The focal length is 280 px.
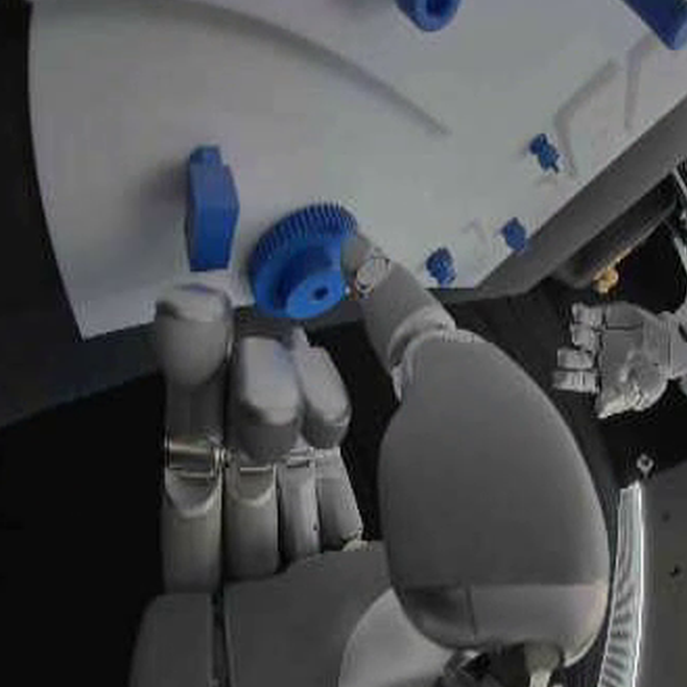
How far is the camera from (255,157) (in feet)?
0.306

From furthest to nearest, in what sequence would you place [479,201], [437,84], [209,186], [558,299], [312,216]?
[558,299] > [479,201] > [312,216] > [437,84] > [209,186]

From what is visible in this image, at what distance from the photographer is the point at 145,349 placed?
0.498 feet

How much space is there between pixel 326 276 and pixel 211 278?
2.18 inches

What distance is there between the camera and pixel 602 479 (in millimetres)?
1452

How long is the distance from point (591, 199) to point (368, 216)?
36.0cm

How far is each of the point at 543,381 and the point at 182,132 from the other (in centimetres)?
174.9

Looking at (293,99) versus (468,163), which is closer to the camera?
(293,99)

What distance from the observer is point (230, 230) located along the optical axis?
7.6cm

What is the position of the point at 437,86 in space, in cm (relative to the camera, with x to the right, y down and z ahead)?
(3.5, -8.3, 9.2)

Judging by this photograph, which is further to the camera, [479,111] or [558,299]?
[558,299]

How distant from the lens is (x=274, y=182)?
0.106 metres

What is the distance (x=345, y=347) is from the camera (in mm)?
763

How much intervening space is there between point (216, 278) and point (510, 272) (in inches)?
16.94

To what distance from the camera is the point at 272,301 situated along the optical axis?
142 mm

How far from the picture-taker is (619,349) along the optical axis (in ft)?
0.660

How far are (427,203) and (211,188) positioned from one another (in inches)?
5.07

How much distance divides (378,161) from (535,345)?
1748mm

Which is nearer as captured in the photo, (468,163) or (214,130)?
(214,130)

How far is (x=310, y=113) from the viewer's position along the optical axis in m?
0.088

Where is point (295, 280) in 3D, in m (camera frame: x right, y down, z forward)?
(-0.022, -0.023, 0.128)

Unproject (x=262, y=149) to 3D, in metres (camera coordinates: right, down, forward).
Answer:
(-0.029, -0.056, 0.091)

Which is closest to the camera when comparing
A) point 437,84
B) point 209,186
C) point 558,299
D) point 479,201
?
point 209,186
